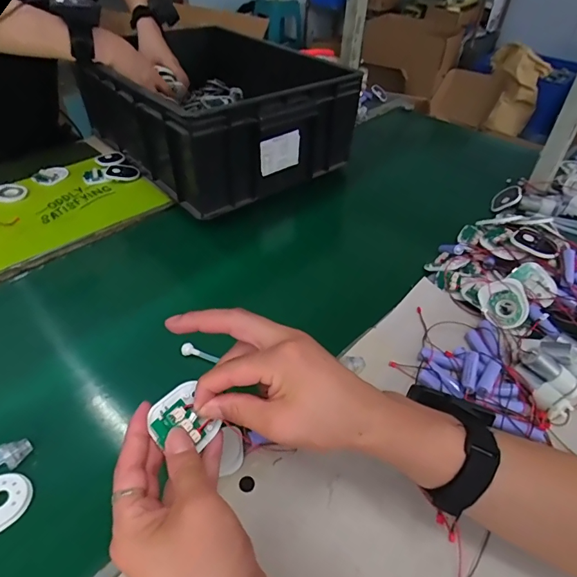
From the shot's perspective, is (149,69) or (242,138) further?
(149,69)

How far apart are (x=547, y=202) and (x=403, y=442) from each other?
59.2 cm

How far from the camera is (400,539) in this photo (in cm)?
35.6

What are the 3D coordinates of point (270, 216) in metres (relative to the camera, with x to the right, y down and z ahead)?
(-0.034, -0.139, 0.818)

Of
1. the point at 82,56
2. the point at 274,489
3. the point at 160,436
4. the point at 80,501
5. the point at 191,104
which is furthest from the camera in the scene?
the point at 191,104

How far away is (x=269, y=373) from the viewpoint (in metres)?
0.287

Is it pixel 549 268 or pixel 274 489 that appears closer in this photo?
pixel 274 489

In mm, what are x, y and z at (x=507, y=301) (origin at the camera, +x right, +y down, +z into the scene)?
(265, 16, 513)

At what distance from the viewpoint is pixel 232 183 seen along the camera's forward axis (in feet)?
2.226

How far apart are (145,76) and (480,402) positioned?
0.773 metres

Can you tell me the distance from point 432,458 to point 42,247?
60.6 centimetres

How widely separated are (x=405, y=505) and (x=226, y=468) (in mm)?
163

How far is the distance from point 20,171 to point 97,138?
0.982 ft

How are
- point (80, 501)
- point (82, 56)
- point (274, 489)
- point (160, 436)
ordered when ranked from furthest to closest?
point (82, 56) → point (80, 501) → point (274, 489) → point (160, 436)

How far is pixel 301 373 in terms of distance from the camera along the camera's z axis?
0.945 feet

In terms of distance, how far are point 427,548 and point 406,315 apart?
262 millimetres

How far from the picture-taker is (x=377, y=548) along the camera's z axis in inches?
13.78

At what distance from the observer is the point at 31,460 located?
0.404 meters

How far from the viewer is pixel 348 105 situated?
0.741m

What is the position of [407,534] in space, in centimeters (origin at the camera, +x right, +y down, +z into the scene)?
(10.1, 20.8, 35.8)

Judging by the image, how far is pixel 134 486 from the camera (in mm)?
269

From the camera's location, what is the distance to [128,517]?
0.254m
